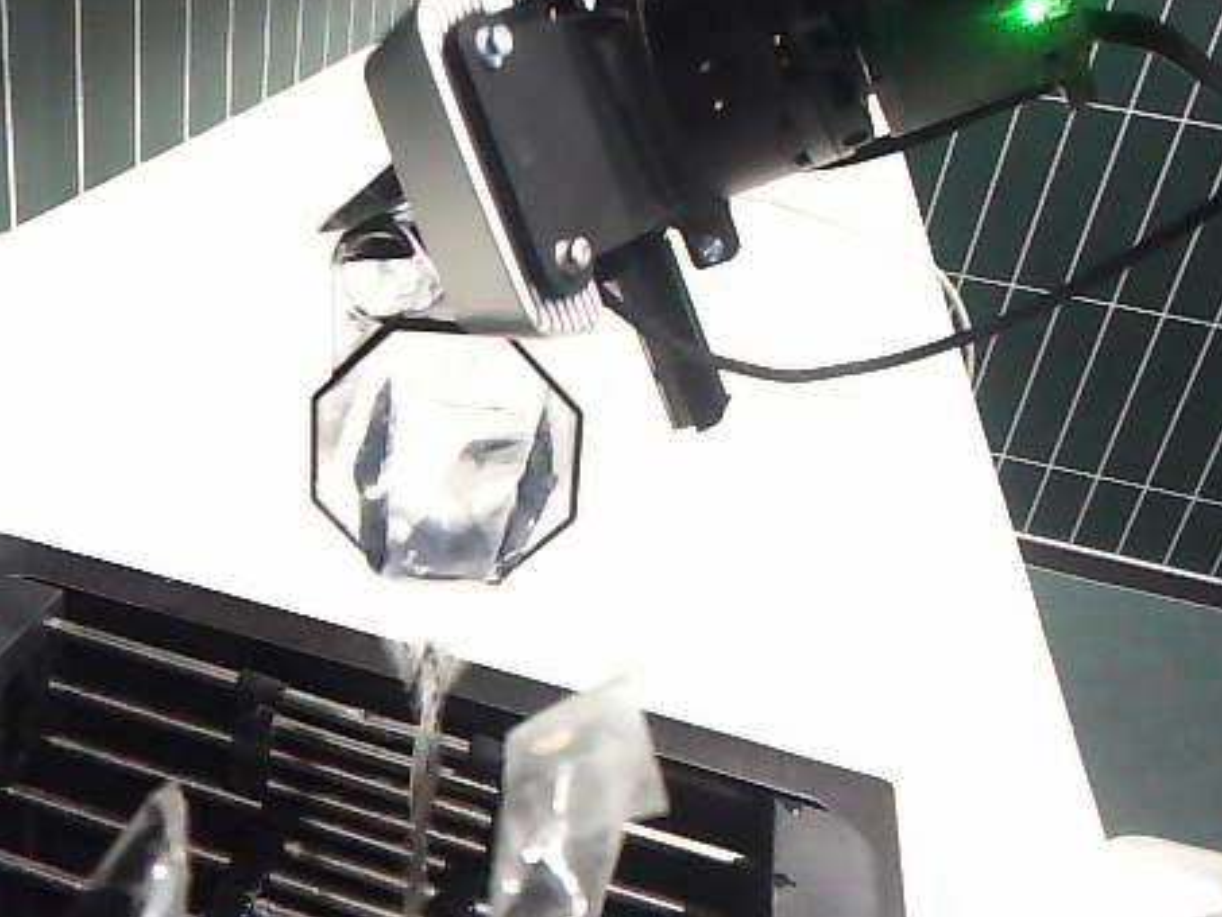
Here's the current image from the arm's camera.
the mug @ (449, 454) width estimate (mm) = 74
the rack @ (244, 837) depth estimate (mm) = 499
